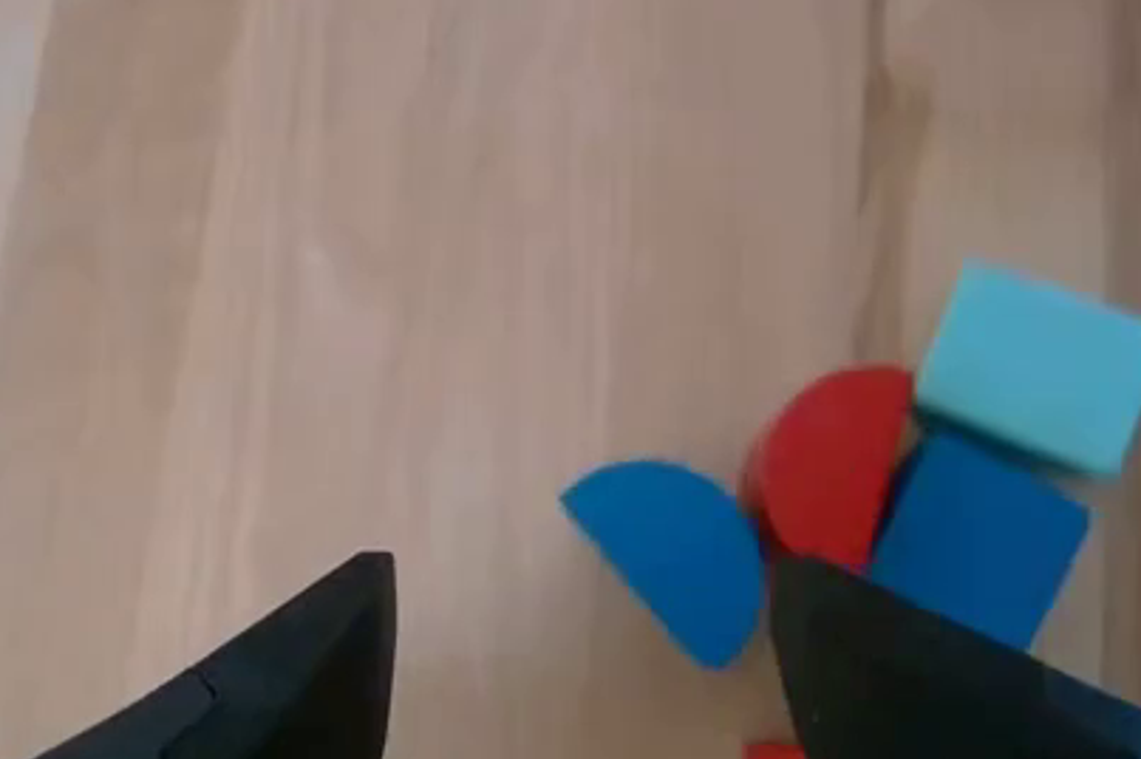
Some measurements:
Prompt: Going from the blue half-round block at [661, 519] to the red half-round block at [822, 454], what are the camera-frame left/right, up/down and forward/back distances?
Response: 2.6 centimeters right, 1.1 centimeters up, 0.1 centimeters back

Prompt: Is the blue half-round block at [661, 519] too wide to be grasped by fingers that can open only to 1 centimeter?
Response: Yep

